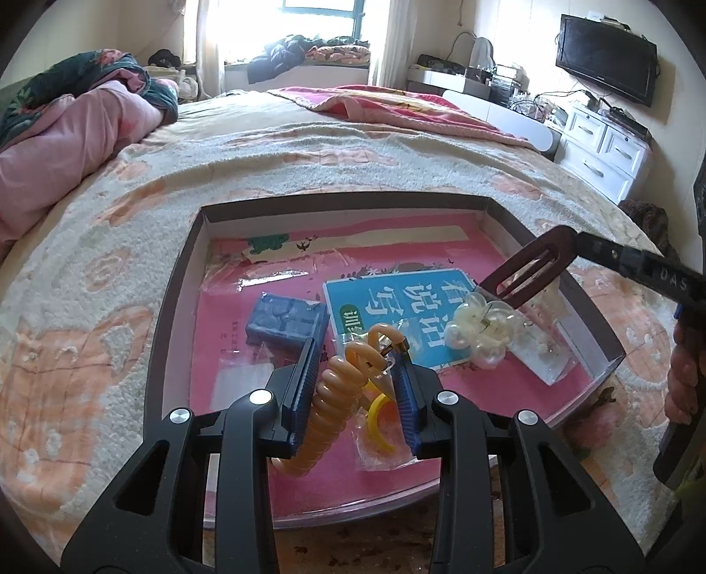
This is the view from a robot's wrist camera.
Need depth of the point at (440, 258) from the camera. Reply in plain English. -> The picture puts the point at (440, 258) at a depth of 23.7 cm.
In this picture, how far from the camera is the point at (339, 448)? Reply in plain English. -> The depth of the point at (339, 448) is 11.8 cm.
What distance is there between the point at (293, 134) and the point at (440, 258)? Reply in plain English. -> The point at (293, 134) and the point at (440, 258) sit about 40.5 cm from each other.
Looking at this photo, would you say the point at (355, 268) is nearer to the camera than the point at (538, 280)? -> no
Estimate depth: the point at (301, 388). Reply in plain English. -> Along the camera's viewing axis, the point at (301, 388) is 8.5 cm out.
